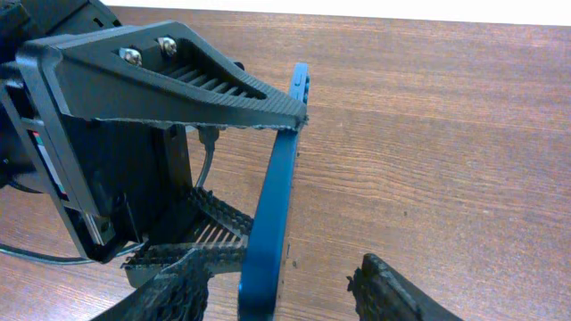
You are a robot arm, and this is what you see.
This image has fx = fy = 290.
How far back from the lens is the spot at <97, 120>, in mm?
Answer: That's 113 millimetres.
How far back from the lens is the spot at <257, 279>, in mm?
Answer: That's 73 millimetres.
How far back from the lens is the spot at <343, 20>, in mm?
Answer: That's 414 millimetres.
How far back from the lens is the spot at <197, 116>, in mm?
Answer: That's 98 millimetres.
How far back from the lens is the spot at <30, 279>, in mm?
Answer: That's 360 millimetres.
